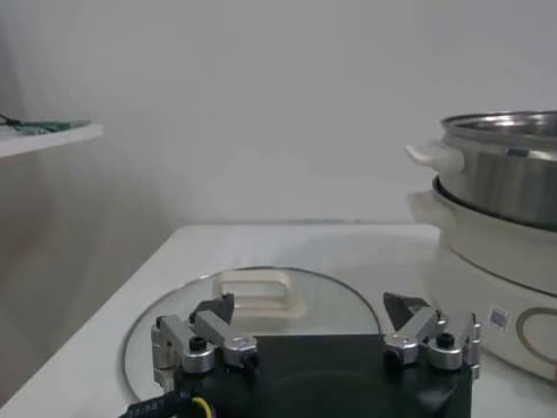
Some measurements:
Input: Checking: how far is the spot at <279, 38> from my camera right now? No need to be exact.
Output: roughly 0.65 meters
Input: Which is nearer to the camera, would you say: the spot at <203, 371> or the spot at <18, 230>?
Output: the spot at <203, 371>
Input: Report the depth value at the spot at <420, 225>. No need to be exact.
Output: roughly 0.71 meters
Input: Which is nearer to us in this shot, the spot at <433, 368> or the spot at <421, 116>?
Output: the spot at <433, 368>
